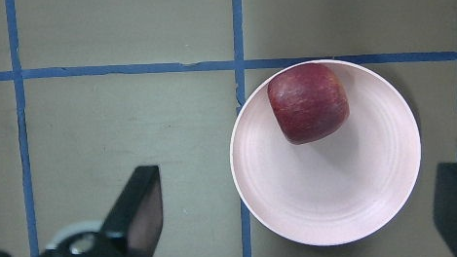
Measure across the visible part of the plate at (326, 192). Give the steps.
True size ≈ 19.8 cm
Opposite edges: (236, 188), (414, 119)
Size in pixels = √((414 - 236)² + (188 - 119)²) = 191 px
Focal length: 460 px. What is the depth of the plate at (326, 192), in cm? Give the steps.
Depth = focal length × true size / size in pixels = 460 × 19.8 / 191 = 47.7 cm
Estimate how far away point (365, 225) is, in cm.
48.7
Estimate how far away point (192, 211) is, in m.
0.509
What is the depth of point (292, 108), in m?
0.415
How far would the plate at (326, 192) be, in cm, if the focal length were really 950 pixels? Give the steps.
Depth = focal length × true size / size in pixels = 950 × 19.8 / 191 = 98.5 cm
